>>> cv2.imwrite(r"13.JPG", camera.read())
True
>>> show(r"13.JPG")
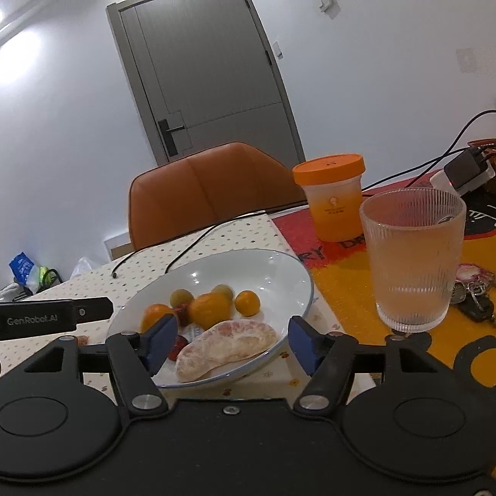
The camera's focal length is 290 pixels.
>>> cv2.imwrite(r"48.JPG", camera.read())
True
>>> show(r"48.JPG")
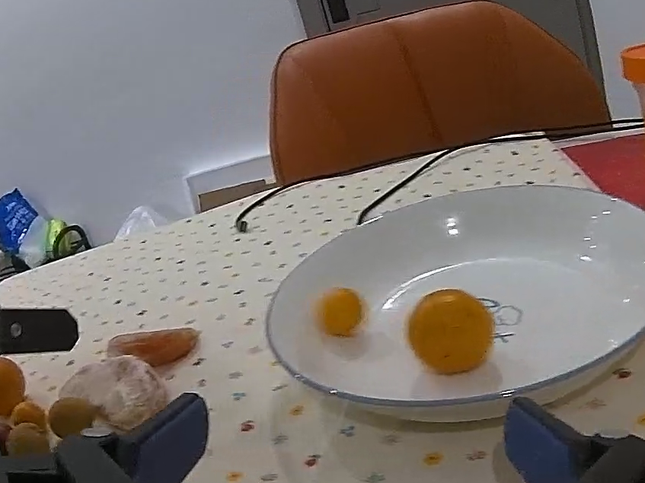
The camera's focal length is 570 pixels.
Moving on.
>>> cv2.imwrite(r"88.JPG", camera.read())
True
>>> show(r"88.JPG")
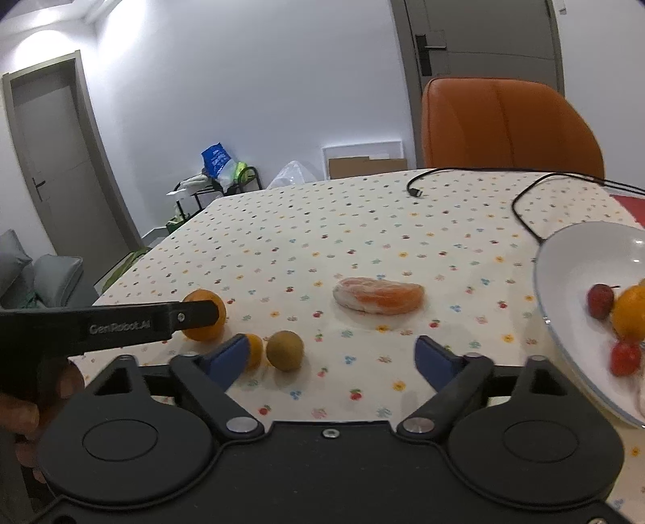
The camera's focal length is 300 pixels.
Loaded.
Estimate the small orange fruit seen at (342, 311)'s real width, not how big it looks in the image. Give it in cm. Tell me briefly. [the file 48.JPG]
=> About 2.7 cm across.
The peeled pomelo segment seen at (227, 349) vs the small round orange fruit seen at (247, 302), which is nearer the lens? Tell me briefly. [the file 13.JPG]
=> The peeled pomelo segment is closer.
